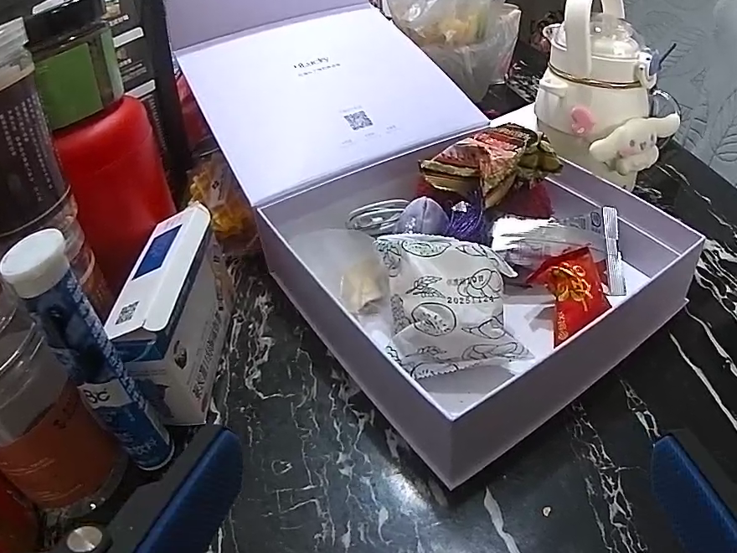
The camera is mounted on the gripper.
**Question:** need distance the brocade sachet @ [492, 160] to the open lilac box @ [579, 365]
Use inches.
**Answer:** 5.9 inches.

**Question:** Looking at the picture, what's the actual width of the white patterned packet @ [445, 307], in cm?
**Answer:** 6.4 centimeters.

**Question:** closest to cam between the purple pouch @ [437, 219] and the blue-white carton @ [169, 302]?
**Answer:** The blue-white carton.

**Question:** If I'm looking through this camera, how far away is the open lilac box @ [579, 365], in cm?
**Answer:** 26.7 centimeters.

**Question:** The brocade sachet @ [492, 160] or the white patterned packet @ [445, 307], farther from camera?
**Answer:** The brocade sachet.

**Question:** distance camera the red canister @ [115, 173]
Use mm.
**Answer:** 268 millimeters.

